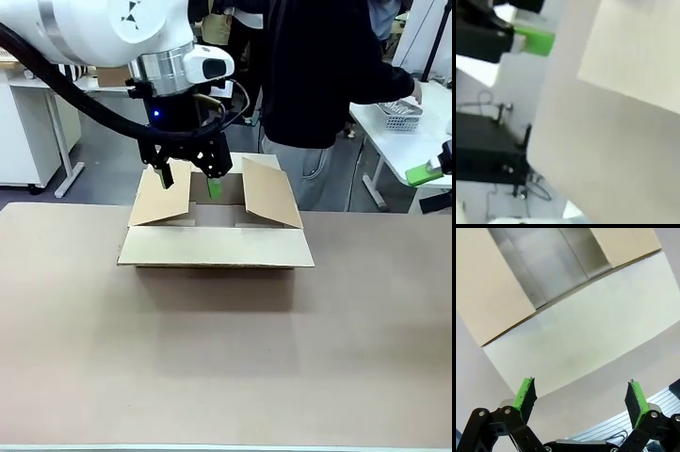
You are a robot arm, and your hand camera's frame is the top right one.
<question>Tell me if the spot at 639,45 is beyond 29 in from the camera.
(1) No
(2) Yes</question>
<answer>(1)</answer>
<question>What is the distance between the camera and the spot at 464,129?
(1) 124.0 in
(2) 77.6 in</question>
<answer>(1)</answer>
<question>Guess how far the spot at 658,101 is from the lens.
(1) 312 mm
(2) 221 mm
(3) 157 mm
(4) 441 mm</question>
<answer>(4)</answer>
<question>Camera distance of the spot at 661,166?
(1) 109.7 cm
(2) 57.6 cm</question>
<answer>(2)</answer>
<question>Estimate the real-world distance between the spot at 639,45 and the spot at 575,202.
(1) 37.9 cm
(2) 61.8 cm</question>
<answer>(1)</answer>
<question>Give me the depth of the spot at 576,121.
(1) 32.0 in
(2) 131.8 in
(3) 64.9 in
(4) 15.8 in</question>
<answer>(1)</answer>
